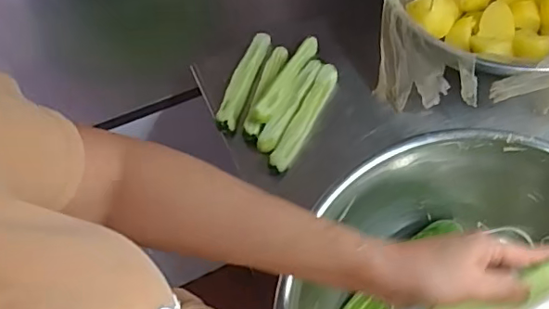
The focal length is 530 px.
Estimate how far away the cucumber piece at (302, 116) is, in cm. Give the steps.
Edge pixels: (335, 67), (274, 172)
Real span ≈ 16.8 cm
Apparent span = sqrt((335 - 274)^2 + (172 - 67)^2) = 121 px
Distance from the camera = focal length * real span / apparent span = 530 * 16.8 / 121 = 73.6 cm
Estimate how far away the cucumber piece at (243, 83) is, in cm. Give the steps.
Edge pixels: (264, 33), (222, 130)
Real span ≈ 15.4 cm
Apparent span = sqrt((264 - 222)^2 + (130 - 33)^2) = 106 px
Distance from the camera = focal length * real span / apparent span = 530 * 15.4 / 106 = 77.0 cm
